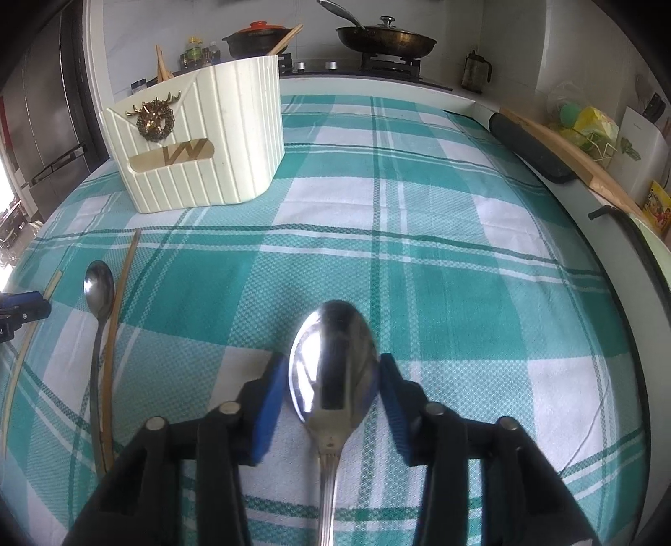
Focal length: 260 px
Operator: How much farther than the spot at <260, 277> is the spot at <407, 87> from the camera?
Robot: Along the depth axis, the spot at <407, 87> lies beyond the spot at <260, 277> by 279 millimeters.
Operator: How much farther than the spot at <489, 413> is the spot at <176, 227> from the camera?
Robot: Along the depth axis, the spot at <176, 227> lies beyond the spot at <489, 413> by 89 millimeters.
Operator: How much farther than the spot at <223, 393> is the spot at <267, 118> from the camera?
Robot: Along the depth axis, the spot at <267, 118> lies beyond the spot at <223, 393> by 72 millimeters.
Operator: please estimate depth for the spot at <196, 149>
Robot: From the lens, the spot at <196, 149> is about 163 millimeters away.
